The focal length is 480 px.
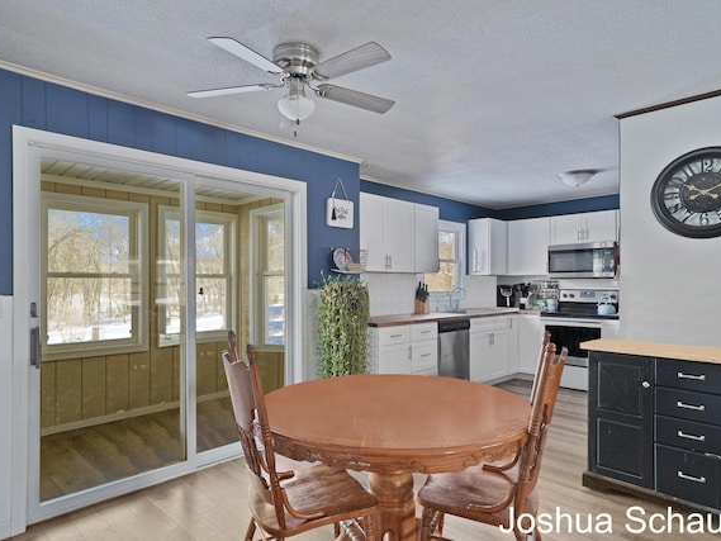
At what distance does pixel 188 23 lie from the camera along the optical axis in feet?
6.74

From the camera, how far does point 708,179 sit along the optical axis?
110 inches

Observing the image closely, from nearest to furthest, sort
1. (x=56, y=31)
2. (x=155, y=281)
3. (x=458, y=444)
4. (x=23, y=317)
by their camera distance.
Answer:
(x=458, y=444), (x=56, y=31), (x=23, y=317), (x=155, y=281)

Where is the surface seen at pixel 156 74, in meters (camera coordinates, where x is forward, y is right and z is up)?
(2.55, -1.10, 1.06)

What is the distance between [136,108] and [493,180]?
3.65 m

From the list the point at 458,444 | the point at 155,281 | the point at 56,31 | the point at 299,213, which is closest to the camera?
the point at 458,444

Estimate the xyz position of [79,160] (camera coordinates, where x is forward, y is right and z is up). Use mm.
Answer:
(2746, -1646, 645)

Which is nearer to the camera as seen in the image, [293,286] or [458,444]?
[458,444]

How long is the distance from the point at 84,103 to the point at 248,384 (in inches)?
85.3

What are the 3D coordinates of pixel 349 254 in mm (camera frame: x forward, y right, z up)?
(4253, -105, 147)

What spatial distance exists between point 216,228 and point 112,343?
1.05 metres

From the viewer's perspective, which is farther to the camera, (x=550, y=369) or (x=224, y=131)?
(x=224, y=131)

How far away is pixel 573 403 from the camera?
16.3 feet

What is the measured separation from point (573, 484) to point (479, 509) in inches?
66.1

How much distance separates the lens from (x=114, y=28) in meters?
2.08

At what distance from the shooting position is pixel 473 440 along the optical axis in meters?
1.54

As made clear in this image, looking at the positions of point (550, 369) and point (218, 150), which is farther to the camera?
point (218, 150)

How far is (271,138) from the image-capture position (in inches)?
145

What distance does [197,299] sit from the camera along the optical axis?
3320mm

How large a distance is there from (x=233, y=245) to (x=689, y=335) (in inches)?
120

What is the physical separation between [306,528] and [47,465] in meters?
1.94

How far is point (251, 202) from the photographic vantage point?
12.0 ft

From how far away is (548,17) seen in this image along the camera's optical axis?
2.02m
